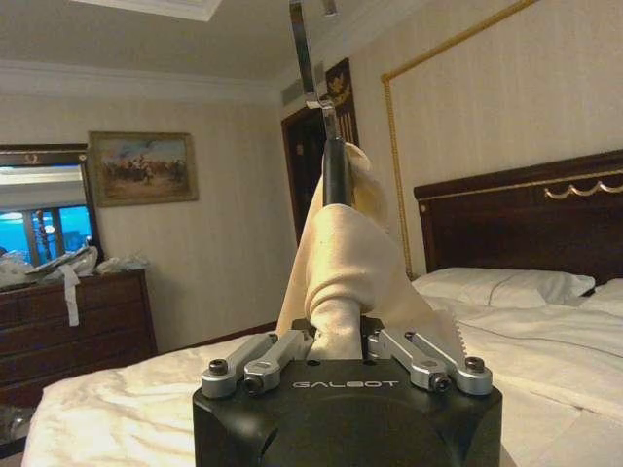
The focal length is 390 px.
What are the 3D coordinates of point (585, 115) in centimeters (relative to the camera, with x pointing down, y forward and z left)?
(-55.3, 170.1, -121.6)

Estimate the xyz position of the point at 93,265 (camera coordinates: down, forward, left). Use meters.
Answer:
(0.192, 2.758, 1.593)

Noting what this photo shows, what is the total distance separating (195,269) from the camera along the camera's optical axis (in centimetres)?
354.4

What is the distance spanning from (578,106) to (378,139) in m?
1.331

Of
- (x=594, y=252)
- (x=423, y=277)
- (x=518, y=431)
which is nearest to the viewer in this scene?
(x=518, y=431)

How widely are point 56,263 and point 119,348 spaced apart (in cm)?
73.4

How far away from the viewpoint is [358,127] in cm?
300.2

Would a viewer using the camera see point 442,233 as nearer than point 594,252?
No

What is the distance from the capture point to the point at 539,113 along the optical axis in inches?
73.20

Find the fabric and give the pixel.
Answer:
(341, 283)

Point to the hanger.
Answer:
(333, 171)

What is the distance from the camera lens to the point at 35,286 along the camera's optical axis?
248.2 cm

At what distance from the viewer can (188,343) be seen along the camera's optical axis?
3.496m

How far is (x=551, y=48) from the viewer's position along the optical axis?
1.781 metres

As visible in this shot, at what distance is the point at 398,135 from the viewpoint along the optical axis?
104.54 inches

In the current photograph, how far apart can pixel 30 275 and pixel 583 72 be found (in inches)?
131.93

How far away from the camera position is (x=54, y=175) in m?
2.926

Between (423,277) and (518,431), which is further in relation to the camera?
(423,277)

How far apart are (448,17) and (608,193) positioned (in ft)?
4.340
